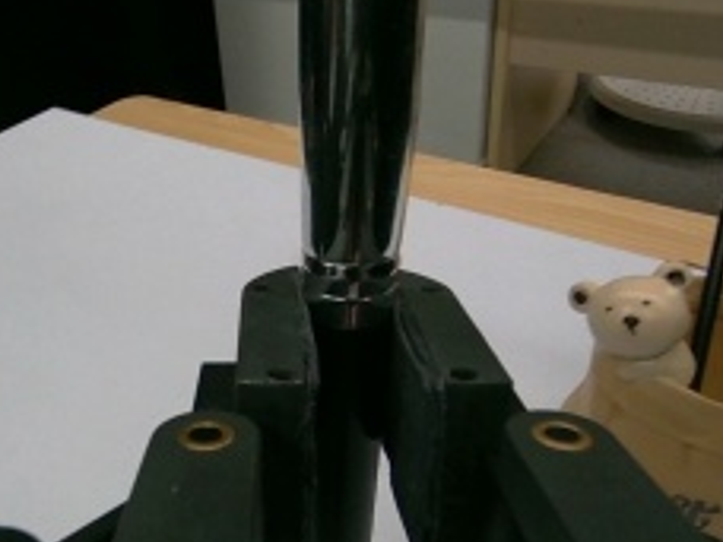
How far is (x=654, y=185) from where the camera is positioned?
170.0 centimetres

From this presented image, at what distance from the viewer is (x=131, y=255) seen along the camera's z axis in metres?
0.425

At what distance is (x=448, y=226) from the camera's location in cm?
43.6

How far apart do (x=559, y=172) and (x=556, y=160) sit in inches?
2.57

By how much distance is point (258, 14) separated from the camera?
1.669m

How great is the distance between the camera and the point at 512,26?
4.773 ft

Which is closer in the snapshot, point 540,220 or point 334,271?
point 334,271

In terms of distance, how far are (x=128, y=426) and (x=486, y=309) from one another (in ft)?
0.625

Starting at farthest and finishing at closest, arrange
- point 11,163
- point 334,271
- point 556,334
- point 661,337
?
point 11,163 > point 556,334 > point 661,337 > point 334,271

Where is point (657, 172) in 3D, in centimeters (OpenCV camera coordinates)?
(70.3, -23.5, 174.5)

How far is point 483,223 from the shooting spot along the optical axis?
17.28 inches

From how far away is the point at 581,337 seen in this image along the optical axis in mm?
351

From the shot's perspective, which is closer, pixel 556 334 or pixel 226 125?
pixel 556 334

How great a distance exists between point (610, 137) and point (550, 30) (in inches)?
22.82

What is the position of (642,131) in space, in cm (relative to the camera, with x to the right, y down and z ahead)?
(73.5, -36.9, 192.7)

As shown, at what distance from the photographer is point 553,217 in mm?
478

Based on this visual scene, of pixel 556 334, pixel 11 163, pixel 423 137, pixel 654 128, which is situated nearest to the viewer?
pixel 556 334

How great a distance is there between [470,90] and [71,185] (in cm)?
119.2

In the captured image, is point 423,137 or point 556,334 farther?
point 423,137

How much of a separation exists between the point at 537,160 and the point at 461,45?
436 millimetres

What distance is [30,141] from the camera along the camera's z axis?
0.578 meters

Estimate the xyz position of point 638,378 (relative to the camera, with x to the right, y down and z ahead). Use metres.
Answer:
(0.084, 0.033, 0.222)
